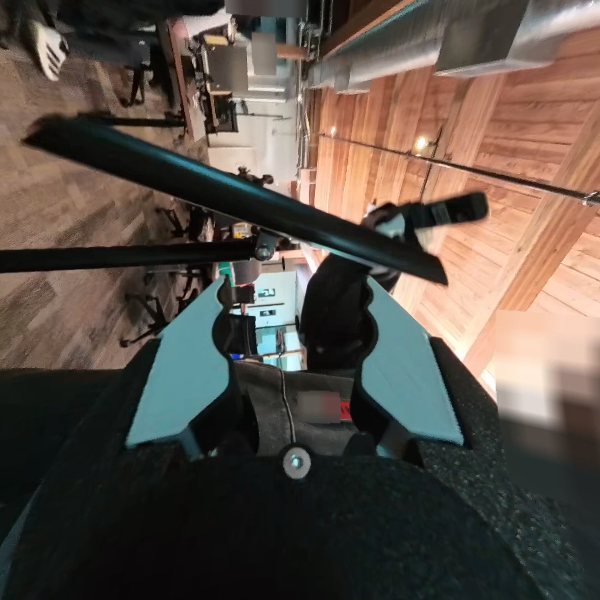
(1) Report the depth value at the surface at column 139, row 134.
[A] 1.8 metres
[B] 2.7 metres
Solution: B
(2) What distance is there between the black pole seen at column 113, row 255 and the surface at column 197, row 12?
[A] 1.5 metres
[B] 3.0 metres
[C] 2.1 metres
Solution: A
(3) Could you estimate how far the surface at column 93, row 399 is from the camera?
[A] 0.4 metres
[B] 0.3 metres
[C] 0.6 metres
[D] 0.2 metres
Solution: A
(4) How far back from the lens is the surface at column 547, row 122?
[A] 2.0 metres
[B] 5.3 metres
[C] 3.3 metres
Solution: A
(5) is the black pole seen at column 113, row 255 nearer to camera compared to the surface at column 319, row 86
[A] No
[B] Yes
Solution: B
